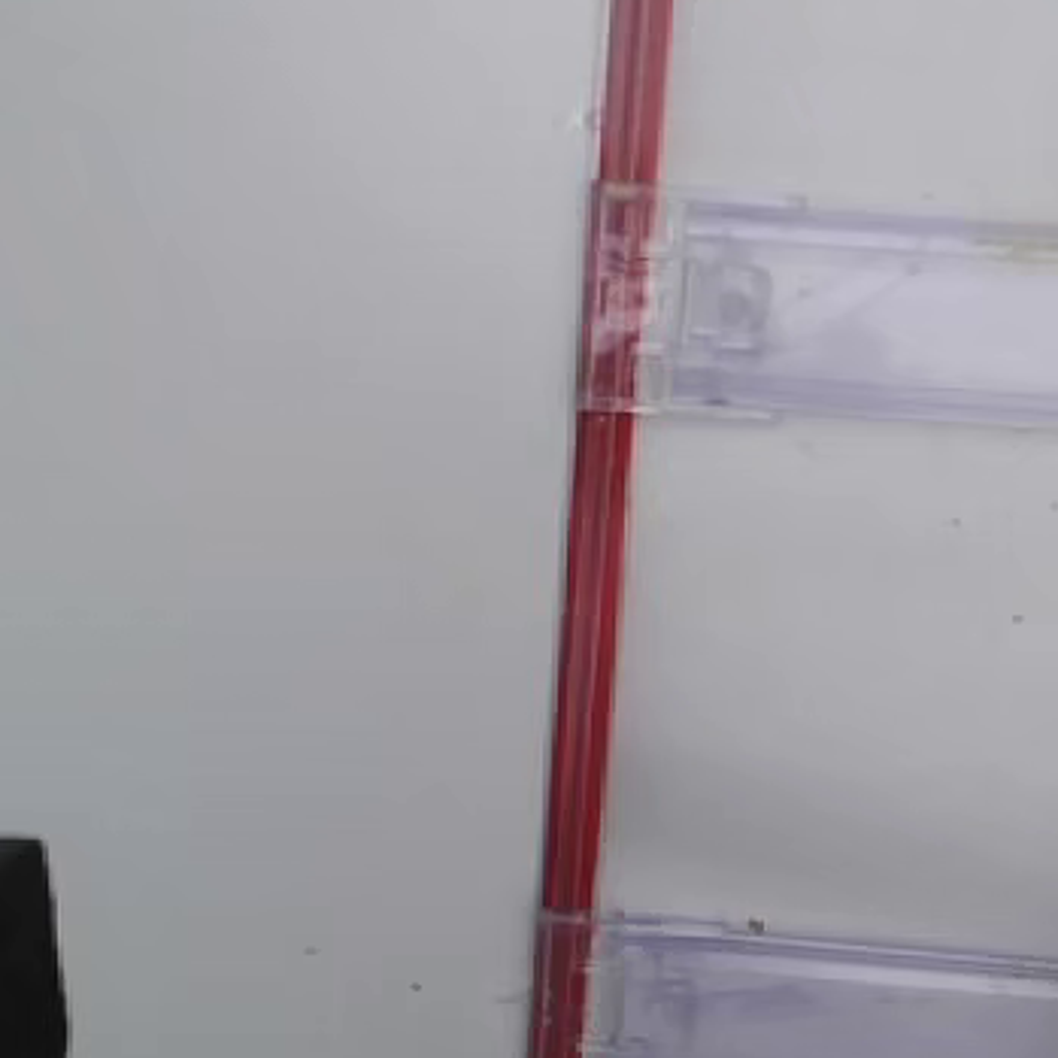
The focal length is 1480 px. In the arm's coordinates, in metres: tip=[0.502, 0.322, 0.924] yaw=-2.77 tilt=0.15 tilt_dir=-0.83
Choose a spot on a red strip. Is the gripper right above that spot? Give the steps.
Red strip: pixel (580, 707)
Going straight down, the gripper lands at: (622, 545)
Gap right in the image ≈ -0.008 m
Gap up in the image ≈ -0.031 m
Image right, in the arm's axes = (cos(yaw), sin(yaw)) = (cos(-2.77), sin(-2.77)) = (-0.932, -0.363)
Image up, in the arm's axes = (-sin(yaw), cos(yaw)) = (0.363, -0.932)
Move = gap right × image right + gap up × image up = -0.008 × (-0.932, -0.363) + (-0.031) × (0.363, -0.932) = (-0.004, 0.032) m
Goal = tip + move = (0.502, 0.322) + (-0.004, 0.032) = (0.498, 0.354) m
Distance to move = √((-0.004)² + 0.032²) = 0.032 m
Lined up (within 0.02 m)? 0.032 ≥ 0.02, so no
